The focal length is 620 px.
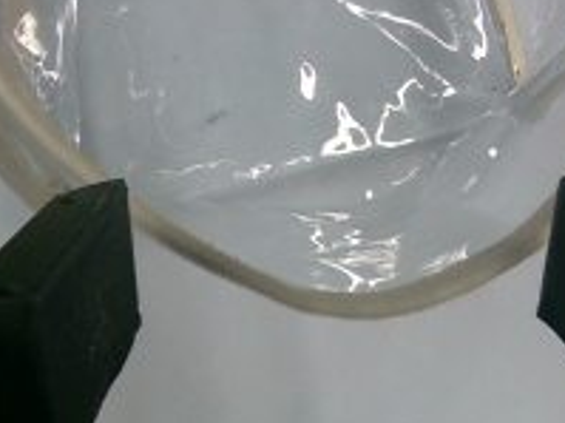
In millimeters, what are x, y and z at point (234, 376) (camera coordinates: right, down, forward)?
(-24, 83, 307)

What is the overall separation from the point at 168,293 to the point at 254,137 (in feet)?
0.29

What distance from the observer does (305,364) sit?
30.7cm

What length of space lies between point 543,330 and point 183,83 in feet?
0.73

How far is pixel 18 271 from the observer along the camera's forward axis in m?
0.07

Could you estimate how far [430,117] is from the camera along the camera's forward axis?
0.31 m

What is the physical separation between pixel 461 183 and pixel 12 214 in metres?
0.23

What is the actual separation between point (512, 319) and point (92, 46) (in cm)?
25.5

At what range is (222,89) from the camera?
0.32 meters

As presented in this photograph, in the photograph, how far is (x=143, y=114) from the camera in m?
0.32

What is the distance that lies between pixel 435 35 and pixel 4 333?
28.9cm

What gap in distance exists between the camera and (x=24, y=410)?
0.07m

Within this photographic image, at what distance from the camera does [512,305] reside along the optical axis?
30.8 cm

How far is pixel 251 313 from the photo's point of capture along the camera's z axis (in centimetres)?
30.9

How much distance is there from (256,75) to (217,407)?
0.17 meters

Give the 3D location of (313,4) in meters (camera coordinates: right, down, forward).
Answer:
(0.016, -0.106, 0.318)

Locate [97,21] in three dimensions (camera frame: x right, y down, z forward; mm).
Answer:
(-94, -97, 320)

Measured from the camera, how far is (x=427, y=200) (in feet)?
1.02
